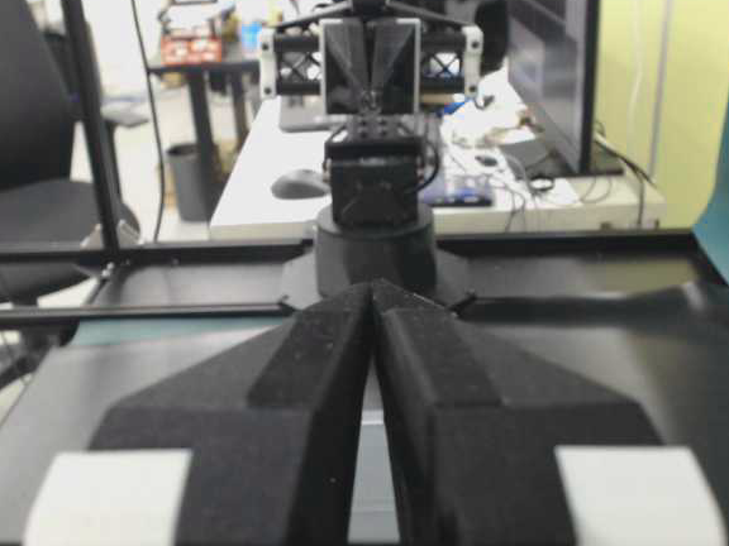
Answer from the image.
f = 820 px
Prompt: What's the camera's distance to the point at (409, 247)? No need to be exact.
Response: 68 centimeters

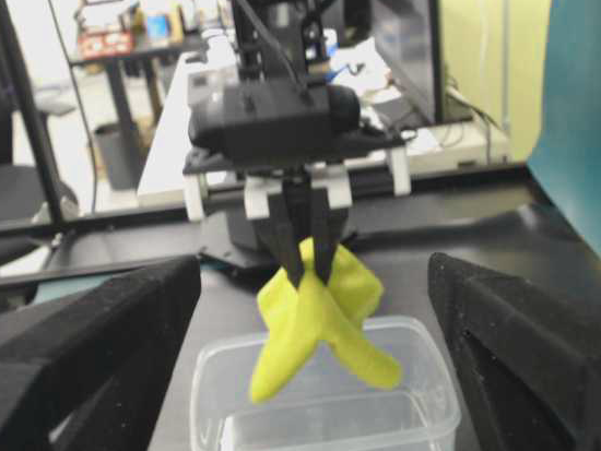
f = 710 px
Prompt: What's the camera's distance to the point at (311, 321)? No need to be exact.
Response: 40 centimeters

